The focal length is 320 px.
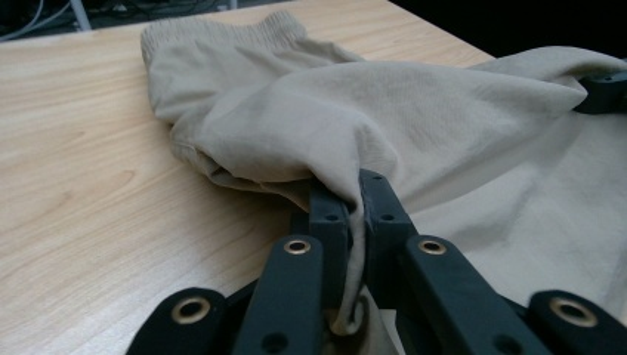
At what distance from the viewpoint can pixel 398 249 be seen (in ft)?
0.25

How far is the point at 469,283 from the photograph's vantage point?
59 mm

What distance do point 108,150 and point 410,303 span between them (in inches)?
10.53

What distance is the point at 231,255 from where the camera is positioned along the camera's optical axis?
0.698 feet

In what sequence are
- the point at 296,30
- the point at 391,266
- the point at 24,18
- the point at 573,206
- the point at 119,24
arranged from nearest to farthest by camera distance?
the point at 391,266 < the point at 573,206 < the point at 296,30 < the point at 24,18 < the point at 119,24

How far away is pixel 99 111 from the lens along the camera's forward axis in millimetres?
285

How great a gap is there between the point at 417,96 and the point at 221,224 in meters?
0.15

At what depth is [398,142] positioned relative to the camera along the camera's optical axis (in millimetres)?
143

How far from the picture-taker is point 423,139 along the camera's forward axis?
14.6cm

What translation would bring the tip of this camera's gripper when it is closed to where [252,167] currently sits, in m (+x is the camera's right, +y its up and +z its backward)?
(-0.033, 0.011, -0.007)

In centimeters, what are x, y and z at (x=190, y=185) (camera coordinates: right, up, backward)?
(-9.5, -0.6, -24.5)

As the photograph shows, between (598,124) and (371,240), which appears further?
(598,124)

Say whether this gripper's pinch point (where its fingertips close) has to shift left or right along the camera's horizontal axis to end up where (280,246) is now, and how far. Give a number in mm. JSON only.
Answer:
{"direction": "left", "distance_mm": 17}

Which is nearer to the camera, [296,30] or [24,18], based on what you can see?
[296,30]

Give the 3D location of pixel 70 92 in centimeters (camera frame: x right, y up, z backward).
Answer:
(-22.7, 8.0, -29.6)

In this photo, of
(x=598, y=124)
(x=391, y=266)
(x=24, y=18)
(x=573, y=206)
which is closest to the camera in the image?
(x=391, y=266)

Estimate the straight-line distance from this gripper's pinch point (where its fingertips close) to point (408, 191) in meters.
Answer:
0.03

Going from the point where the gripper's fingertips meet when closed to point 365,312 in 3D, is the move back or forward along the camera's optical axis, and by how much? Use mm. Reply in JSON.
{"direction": "back", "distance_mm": 28}

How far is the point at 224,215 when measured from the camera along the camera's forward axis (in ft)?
0.76

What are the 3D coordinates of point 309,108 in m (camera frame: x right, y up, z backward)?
(-0.002, 0.028, -0.130)

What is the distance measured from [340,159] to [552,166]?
0.462 feet

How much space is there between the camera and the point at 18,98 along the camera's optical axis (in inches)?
11.08

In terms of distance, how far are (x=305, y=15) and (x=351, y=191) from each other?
0.47 metres

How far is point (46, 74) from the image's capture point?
12.13 inches

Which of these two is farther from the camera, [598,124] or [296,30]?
[296,30]

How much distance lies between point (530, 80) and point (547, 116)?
21 mm

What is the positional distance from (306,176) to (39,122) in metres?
0.28
